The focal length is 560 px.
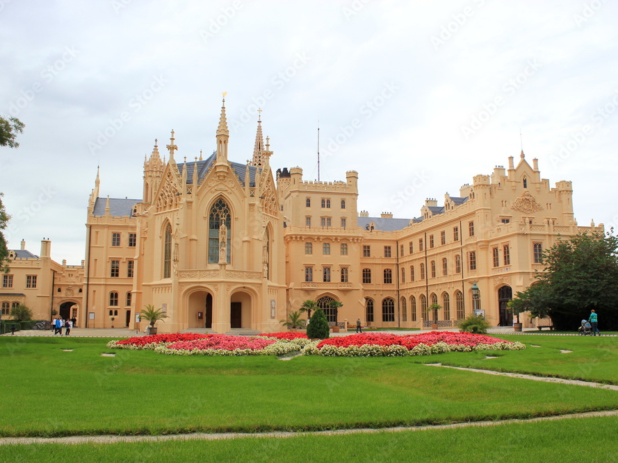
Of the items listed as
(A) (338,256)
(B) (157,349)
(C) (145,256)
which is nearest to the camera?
(B) (157,349)

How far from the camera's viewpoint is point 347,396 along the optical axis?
12896 millimetres

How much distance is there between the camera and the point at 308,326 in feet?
95.0

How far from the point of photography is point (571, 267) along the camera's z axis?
39349 millimetres

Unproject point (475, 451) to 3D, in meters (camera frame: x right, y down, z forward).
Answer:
(2.35, 3.10, 7.84)

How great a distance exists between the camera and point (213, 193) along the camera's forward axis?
4668 cm

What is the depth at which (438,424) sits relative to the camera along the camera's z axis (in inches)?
392

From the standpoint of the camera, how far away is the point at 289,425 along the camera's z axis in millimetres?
9525

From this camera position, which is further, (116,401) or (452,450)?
(116,401)

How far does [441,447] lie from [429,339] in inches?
640

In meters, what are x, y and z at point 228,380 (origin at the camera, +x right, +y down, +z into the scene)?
(-2.33, 4.30, 16.12)

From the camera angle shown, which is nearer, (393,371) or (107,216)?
(393,371)

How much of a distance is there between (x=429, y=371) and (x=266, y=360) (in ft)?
21.1

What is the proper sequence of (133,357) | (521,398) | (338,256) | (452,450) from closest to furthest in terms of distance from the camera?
(452,450)
(521,398)
(133,357)
(338,256)

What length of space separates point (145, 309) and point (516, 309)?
97.2 feet

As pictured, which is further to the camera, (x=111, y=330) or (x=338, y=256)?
(x=338, y=256)

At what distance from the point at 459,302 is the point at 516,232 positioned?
37.7 ft

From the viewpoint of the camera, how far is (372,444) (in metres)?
8.32

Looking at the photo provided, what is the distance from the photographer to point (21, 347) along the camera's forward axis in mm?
25572

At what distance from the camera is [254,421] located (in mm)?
9792

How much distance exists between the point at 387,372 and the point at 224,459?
10467mm

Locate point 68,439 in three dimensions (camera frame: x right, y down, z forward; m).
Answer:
(-3.77, 3.27, 8.75)

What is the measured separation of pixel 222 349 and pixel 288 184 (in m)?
45.2
